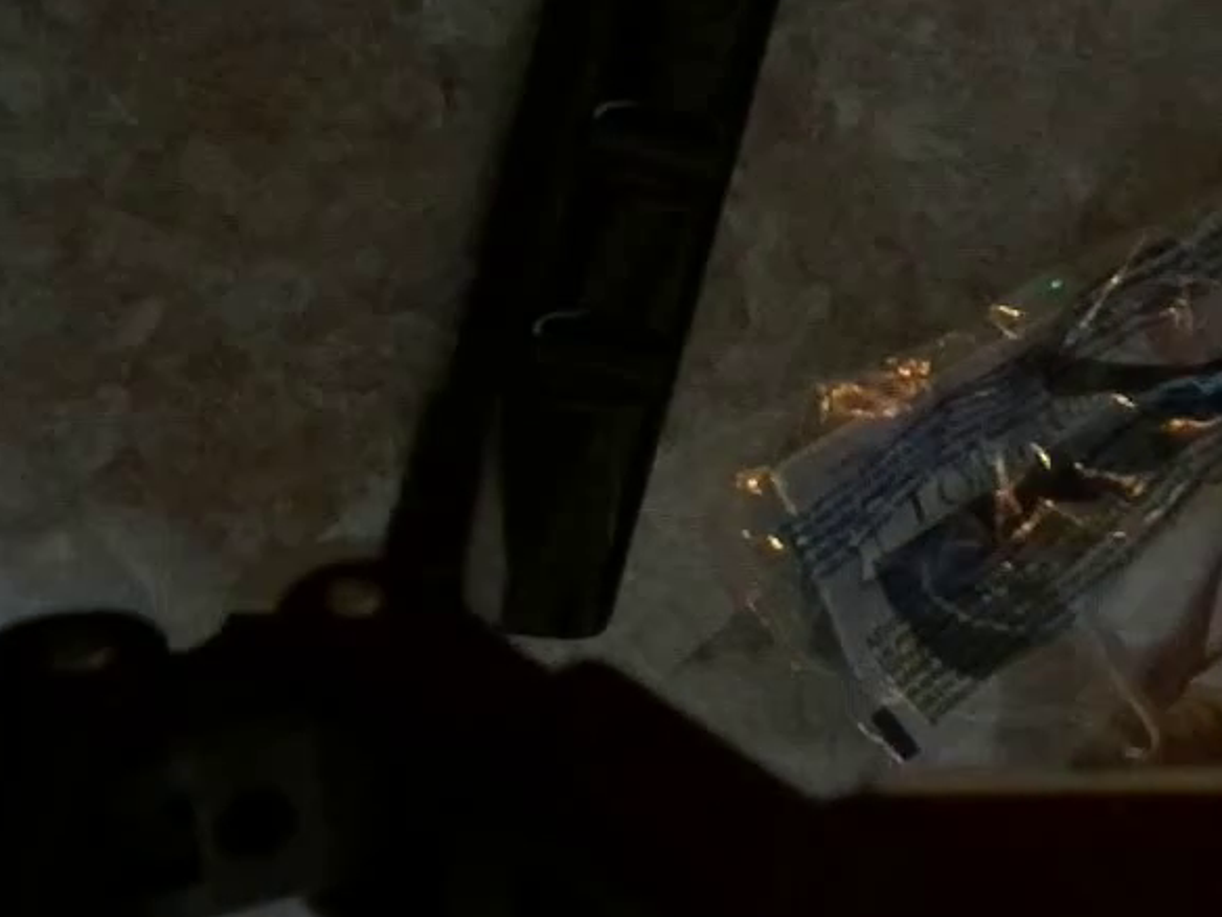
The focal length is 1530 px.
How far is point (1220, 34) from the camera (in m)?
0.385
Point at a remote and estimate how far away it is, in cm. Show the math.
Position in the image: (666, 80)
Opposite edges: (528, 63), (746, 122)
Span in pixels = √((746 - 528)² + (122 - 63)²) = 226 px
True span ≈ 4.7 cm
Depth = focal length · true span / span in pixels = 1530 · 4.7 / 226 = 31.8 cm
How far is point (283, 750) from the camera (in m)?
0.112
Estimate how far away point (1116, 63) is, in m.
0.377
